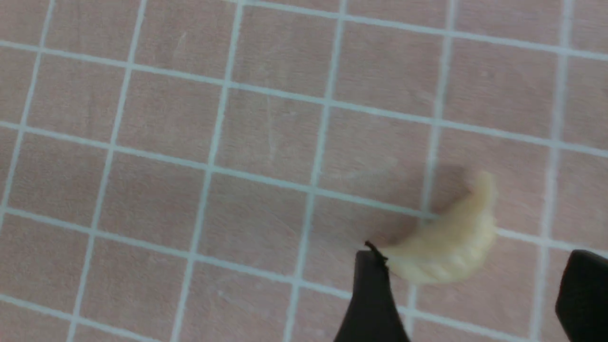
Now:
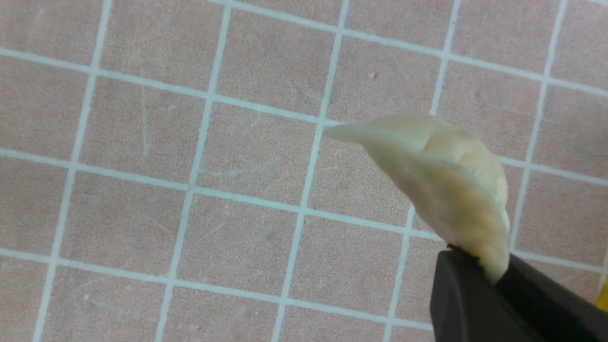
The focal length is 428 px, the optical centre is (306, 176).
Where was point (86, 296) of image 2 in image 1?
[220, 293]
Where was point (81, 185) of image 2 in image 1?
[216, 186]
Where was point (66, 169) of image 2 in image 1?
[204, 171]
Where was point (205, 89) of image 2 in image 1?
[322, 96]
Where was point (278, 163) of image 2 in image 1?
[394, 163]
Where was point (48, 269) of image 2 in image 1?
[187, 264]
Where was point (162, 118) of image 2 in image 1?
[286, 124]
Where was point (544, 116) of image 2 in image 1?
out of view
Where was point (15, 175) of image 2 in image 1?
[160, 179]
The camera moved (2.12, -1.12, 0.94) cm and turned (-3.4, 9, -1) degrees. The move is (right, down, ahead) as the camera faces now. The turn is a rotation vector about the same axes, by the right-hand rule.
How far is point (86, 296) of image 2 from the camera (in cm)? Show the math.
In image 1: (220, 293)
Lens distortion: small
Corrected for the turn = (220, 293) rotated by (3.4, -9, 1) degrees = (147, 269)
Shift in x = 147 - 86 = 61 px
Pixels from centre = 147 - 306 = -159 px
Depth = (focal length * move right - pixels from centre * move ahead) / shift = (428 * 2.12 - (-159) * 0.94) / 61 = (907.36 - (-149.46)) / 61 = 1056.82 / 61 = 17.3 cm
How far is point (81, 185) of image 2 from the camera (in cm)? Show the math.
In image 1: (216, 186)
Lens distortion: small
Corrected for the turn = (216, 186) rotated by (3.4, -9, 1) degrees = (143, 158)
Shift in x = 143 - 81 = 62 px
Pixels from centre = 143 - 306 = -163 px
Depth = (focal length * move right - pixels from centre * move ahead) / shift = (428 * 2.12 - (-163) * 0.94) / 62 = (907.36 - (-153.22)) / 62 = 1060.58 / 62 = 17.1 cm
